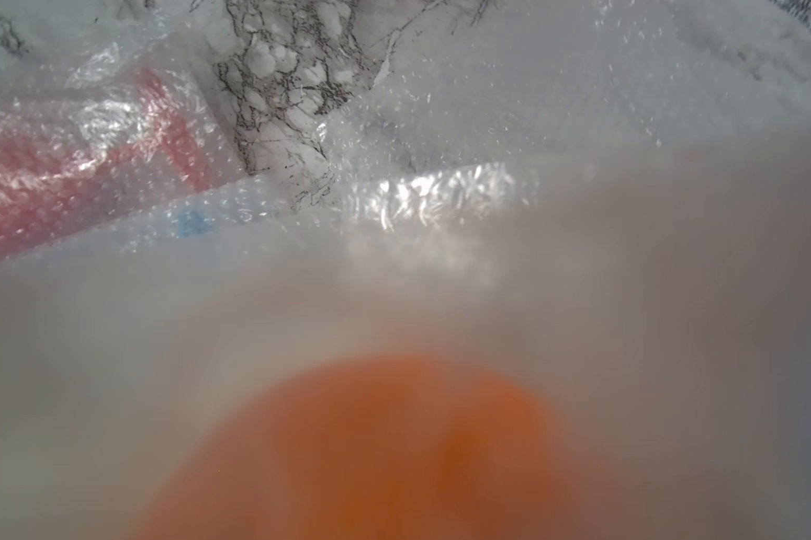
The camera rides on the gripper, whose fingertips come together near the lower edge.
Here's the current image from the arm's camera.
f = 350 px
Q1. How far sideways must you move the gripper to be aligned with the bubble wrap located at column 81, row 145?
A1. 159mm to the left

Q2. What's the remaining forward stroke to the bubble wrap located at column 81, row 145?
A2. Approximately 129mm

Q3. wrist view, fingers at the bubble wrap located at column 81, row 145, up or down?
A3. Up

